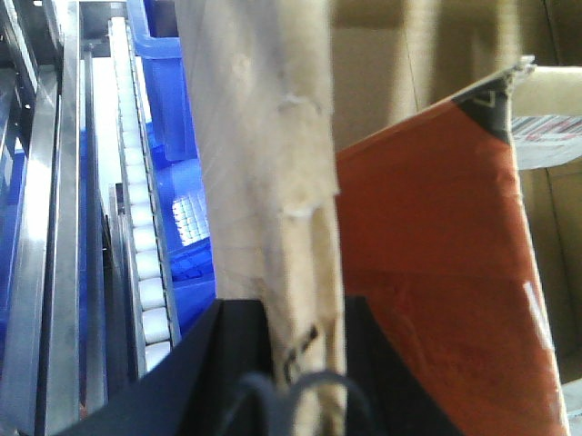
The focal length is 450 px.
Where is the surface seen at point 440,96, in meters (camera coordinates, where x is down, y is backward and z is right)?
(-0.071, -0.315, 0.111)

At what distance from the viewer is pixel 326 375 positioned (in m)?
0.078

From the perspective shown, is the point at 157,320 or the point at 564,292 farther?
the point at 157,320

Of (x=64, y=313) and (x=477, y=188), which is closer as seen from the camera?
(x=477, y=188)

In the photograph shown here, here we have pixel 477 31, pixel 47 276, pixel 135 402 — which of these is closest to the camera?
pixel 135 402

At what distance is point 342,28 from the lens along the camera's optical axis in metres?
0.311

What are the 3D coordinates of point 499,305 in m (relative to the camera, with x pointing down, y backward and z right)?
(0.033, -0.138, 0.067)

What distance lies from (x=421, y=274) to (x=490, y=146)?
62mm

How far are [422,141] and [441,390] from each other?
4.17 inches

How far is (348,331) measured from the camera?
0.087m

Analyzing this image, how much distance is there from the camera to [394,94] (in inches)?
12.22

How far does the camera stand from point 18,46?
22.79 inches

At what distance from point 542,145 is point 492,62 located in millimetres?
153

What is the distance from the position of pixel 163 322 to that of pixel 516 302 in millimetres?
366

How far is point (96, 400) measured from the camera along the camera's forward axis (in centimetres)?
40.0

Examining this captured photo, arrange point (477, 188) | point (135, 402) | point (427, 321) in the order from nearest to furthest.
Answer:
point (135, 402) → point (477, 188) → point (427, 321)

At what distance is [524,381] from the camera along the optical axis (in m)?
0.142

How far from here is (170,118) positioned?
21.33 inches

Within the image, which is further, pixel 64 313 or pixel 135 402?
pixel 64 313

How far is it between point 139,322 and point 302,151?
1.314 ft

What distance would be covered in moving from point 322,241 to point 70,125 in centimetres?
55.5

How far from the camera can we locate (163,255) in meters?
0.493

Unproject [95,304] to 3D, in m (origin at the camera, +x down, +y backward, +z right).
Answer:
(0.108, -0.456, -0.187)
